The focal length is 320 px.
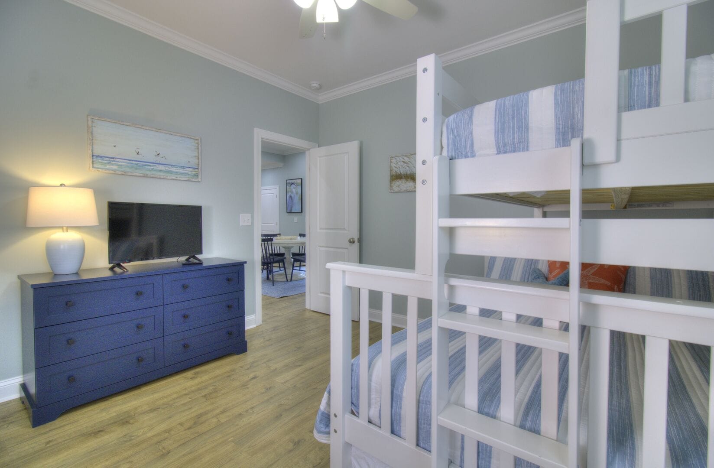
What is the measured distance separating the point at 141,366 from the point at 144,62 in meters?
2.27

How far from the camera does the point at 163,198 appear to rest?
259 centimetres

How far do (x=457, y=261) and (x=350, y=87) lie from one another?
2.25 meters

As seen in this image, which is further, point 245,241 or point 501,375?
point 245,241

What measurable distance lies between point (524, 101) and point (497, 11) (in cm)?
207

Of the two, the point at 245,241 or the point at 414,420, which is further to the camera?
the point at 245,241

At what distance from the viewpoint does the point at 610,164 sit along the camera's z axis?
719mm

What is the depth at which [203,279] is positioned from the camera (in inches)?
94.7

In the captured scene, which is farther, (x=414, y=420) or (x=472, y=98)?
(x=472, y=98)

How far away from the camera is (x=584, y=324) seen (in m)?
0.75

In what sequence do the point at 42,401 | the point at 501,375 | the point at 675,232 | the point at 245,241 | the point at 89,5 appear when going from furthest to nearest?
the point at 245,241, the point at 89,5, the point at 42,401, the point at 501,375, the point at 675,232

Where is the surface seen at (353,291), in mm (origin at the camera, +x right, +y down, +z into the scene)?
(-40, 626, 3439)

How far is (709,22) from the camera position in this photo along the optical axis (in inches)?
78.5

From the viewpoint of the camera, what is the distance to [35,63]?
200cm

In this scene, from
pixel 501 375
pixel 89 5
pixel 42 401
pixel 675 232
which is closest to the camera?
pixel 675 232

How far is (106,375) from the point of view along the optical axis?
6.36 feet

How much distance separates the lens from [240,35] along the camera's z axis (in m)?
2.64

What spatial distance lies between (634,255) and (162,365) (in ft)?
8.54

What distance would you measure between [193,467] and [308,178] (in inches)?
118

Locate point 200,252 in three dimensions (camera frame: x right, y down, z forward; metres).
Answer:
(-1.31, 0.16, 2.67)

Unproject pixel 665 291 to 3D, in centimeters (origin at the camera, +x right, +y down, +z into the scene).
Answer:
(157, 30, 162)

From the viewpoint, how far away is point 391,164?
3.33 m

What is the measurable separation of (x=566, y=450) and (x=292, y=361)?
2.06 m
